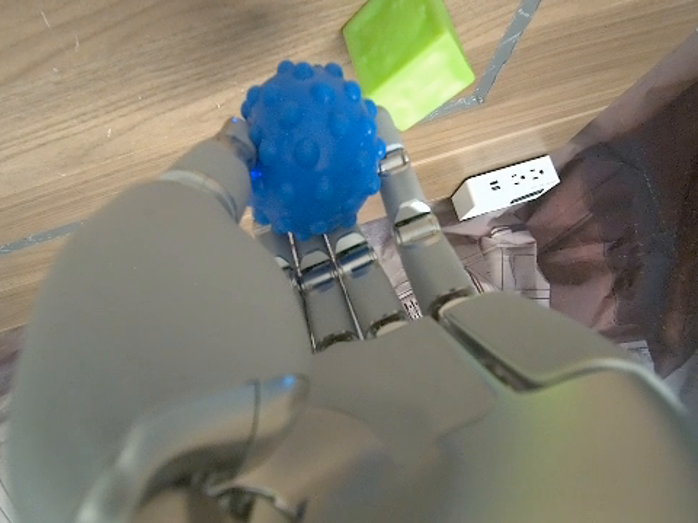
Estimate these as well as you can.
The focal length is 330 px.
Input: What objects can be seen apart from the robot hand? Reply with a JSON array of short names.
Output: ["blue knobbly ball", "lime-green block", "white box with black markings", "wooden surface", "grey tape", "dark crinkled sheet"]
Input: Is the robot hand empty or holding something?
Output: Holding something
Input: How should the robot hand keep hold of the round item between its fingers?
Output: Grip it gently from opposite sides
Input: How far off is the lime-green cube located at column 407, row 54 from whoever took this picture? Roughly is fine. Use a full sentence.
Output: The image puts the lime-green cube located at column 407, row 54 at a depth of 18cm.
